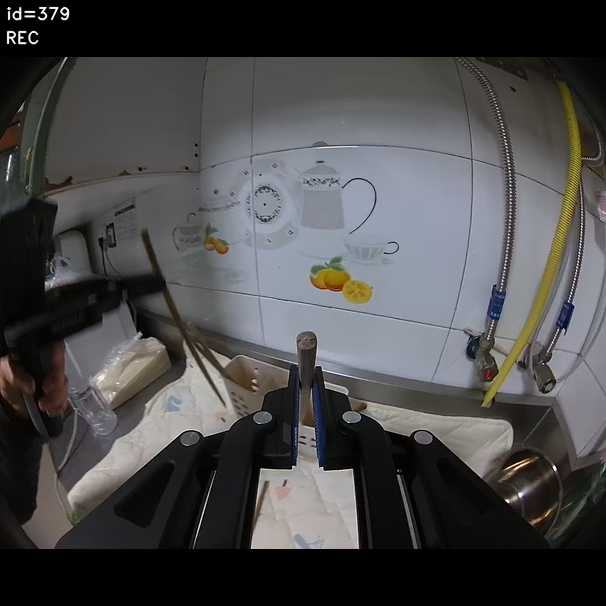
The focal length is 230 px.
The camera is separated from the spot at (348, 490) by 11.3 inches.
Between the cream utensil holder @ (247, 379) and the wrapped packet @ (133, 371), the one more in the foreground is the cream utensil holder.
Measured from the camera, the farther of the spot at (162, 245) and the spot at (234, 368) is the spot at (162, 245).
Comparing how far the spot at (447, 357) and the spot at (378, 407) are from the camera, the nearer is the spot at (447, 357).
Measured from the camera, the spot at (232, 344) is 18.6 inches away.
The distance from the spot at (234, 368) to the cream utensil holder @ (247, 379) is 1.6 inches.
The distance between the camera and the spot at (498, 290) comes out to 8.7 inches.
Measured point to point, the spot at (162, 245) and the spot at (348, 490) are 25.1 inches apart.
